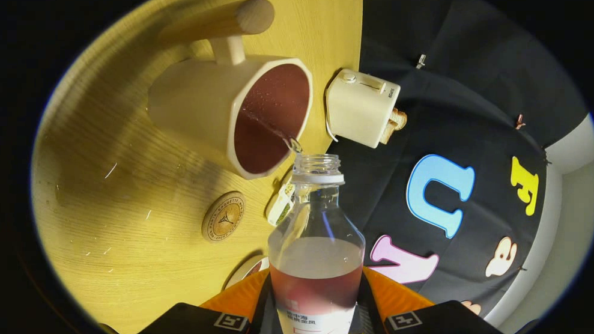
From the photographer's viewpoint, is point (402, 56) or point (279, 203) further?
point (402, 56)

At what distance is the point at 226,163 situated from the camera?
0.09 m

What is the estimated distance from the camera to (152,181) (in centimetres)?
14.9

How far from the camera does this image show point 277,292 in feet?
0.33

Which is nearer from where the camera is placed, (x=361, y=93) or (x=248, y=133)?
(x=248, y=133)

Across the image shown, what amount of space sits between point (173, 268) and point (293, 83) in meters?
0.26

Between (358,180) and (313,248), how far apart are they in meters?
0.61

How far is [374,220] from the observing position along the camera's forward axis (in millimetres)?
611

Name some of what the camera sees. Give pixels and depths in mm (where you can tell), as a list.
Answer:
- clear bottle [316, 263]
- cream cup [230, 113]: 72 mm

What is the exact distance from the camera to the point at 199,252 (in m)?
0.22

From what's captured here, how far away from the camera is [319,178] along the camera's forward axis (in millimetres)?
102

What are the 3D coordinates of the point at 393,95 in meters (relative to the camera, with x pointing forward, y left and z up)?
(0.365, -0.201, 0.184)

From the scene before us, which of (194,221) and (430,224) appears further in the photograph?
(430,224)

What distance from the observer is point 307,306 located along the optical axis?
0.09 m

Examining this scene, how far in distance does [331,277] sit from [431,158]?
75.7cm

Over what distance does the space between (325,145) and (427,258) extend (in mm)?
601

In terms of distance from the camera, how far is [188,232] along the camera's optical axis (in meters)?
0.20

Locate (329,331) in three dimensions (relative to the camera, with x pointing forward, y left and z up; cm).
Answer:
(8.5, -1.7, -12.7)
